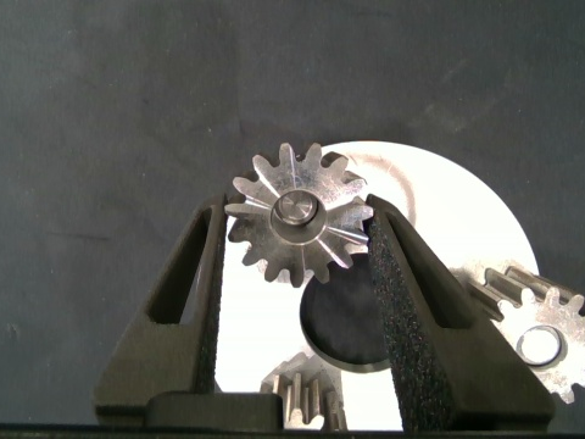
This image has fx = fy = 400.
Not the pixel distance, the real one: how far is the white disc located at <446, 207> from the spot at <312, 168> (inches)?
2.8 inches
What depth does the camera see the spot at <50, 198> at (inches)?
6.6 inches
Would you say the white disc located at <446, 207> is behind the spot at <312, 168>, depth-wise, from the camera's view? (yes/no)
yes
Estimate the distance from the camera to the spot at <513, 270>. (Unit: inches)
6.2 inches
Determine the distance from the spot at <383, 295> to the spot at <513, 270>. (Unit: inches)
3.1 inches
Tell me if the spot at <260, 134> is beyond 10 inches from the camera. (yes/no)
no
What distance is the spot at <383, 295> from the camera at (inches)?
4.2 inches
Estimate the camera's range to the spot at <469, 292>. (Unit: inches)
6.2 inches
